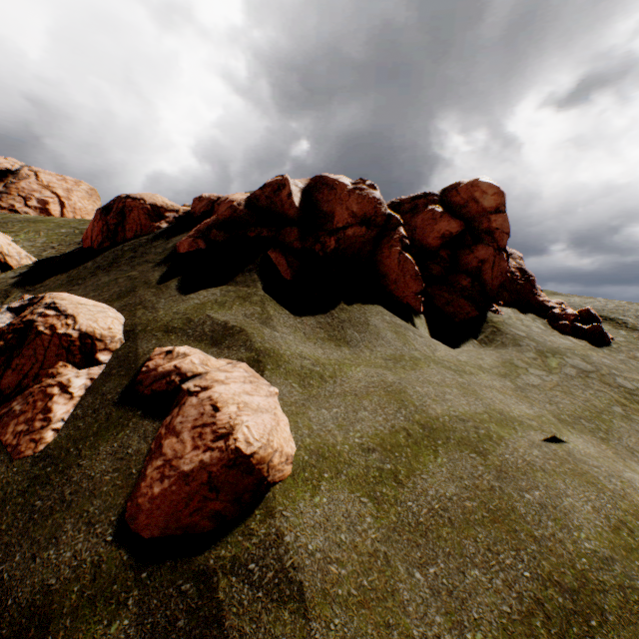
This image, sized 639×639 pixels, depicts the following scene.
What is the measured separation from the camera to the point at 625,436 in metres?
10.8

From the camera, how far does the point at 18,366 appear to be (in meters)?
8.33

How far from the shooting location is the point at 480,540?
18.5ft

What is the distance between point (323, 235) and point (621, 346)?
714 inches

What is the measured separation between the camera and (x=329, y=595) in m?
4.46

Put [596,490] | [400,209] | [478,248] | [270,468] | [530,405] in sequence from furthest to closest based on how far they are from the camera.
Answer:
[400,209], [478,248], [530,405], [596,490], [270,468]

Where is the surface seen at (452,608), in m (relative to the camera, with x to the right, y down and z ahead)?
(2.01, 4.36, 4.82)

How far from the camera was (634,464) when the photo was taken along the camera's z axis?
30.8 ft

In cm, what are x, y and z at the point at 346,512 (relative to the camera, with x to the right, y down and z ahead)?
(47, 331, 547)

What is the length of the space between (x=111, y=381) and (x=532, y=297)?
949 inches

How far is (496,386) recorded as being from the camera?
1145cm

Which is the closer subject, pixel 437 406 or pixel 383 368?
pixel 437 406

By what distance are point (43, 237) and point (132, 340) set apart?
26.0 metres

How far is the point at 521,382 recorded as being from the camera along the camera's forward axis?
41.6 feet

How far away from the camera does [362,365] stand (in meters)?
9.84

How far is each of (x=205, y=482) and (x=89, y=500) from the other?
220 cm

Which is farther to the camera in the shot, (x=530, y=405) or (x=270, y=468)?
(x=530, y=405)

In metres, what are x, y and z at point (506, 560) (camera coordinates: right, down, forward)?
(3.19, 4.10, 5.44)

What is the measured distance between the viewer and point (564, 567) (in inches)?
216

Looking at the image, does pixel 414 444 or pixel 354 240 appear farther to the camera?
pixel 354 240

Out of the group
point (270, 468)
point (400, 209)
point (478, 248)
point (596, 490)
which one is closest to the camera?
point (270, 468)

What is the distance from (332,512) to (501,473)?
3.97 metres

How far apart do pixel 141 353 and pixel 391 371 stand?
711 centimetres
